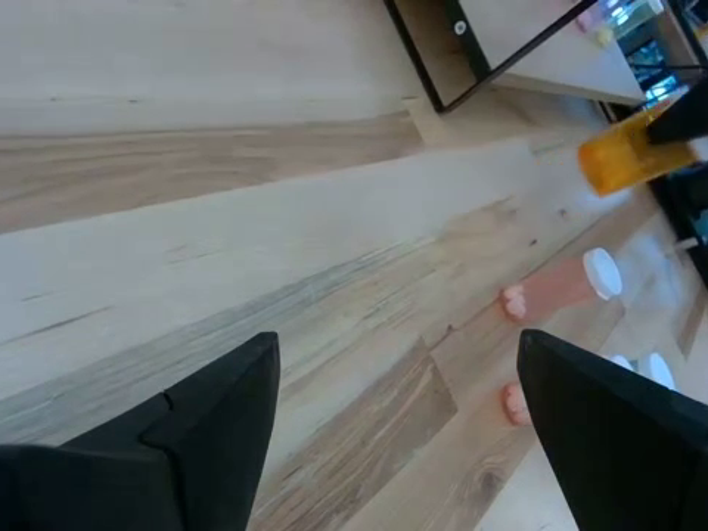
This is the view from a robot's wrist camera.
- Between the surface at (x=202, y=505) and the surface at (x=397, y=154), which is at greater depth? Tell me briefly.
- Probably the surface at (x=397, y=154).
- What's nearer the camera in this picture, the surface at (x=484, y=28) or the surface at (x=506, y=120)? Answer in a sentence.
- The surface at (x=484, y=28) is the nearer one.
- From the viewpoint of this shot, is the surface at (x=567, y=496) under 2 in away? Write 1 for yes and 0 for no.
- 0
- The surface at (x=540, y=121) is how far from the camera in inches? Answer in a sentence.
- It's about 18 in away.
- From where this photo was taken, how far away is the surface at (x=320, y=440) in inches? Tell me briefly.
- 7 in, roughly.
